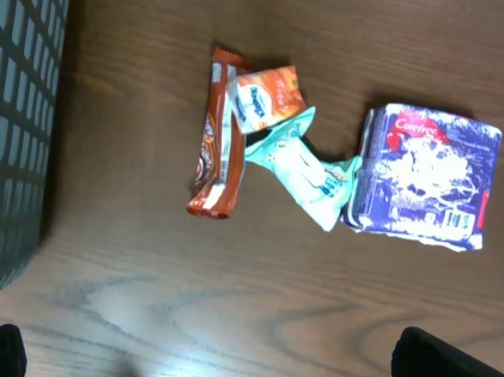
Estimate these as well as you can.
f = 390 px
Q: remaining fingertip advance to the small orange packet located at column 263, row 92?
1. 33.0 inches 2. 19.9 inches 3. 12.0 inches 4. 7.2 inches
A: 3.
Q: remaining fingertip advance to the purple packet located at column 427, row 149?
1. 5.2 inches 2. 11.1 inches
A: 2.
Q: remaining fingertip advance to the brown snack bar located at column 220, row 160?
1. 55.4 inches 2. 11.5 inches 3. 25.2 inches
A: 2.
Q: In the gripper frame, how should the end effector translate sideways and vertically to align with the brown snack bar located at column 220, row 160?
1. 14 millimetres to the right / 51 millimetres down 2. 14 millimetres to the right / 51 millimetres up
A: 1.
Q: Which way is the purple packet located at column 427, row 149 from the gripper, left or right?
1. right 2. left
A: 1.
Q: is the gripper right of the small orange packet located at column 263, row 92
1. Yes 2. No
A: 2.
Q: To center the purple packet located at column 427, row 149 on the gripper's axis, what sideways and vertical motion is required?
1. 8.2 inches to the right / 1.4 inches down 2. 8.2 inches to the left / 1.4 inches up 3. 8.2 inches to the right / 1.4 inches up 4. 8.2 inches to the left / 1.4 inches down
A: 1.
